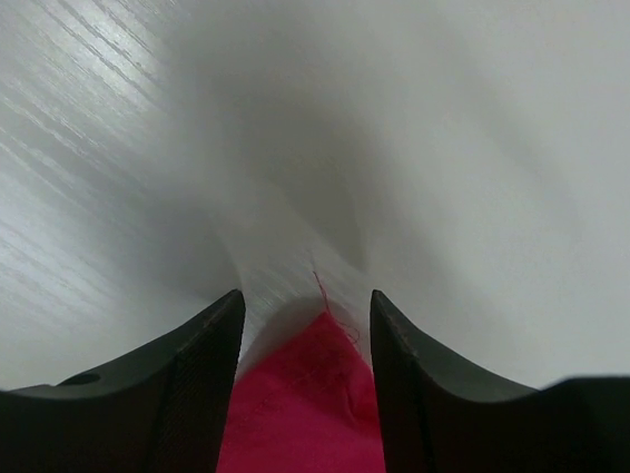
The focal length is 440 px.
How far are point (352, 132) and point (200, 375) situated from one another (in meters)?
0.087

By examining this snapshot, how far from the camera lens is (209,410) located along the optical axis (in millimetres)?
103

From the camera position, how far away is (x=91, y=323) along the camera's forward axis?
14.3 cm

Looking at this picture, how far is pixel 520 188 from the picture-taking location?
6.42 inches

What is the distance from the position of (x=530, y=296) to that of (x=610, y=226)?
1.73 inches

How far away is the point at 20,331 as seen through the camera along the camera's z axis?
13.9 centimetres

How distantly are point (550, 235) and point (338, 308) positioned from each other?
0.091 meters

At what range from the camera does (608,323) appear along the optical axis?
0.649 feet

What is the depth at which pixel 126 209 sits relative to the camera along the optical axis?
13.4cm

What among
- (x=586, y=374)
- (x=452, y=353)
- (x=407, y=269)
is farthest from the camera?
(x=586, y=374)

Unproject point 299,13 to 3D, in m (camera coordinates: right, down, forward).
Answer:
(-0.004, -0.064, 0.127)

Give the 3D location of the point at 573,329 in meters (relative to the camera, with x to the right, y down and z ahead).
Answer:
(0.118, 0.043, 0.194)

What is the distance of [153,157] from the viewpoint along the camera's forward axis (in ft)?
0.429

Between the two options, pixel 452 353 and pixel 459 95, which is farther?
pixel 459 95

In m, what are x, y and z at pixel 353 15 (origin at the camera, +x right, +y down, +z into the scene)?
(0.011, -0.065, 0.130)

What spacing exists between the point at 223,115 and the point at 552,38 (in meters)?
0.112

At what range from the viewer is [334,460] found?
0.592 ft

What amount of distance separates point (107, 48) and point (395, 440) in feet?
0.402

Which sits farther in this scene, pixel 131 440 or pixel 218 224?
pixel 218 224

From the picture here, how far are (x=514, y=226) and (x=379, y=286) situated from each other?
2.30 inches

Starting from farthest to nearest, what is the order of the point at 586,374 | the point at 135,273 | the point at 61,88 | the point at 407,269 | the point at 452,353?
the point at 586,374 > the point at 407,269 > the point at 135,273 > the point at 61,88 > the point at 452,353

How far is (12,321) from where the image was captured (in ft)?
0.449

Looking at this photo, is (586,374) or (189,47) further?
(586,374)
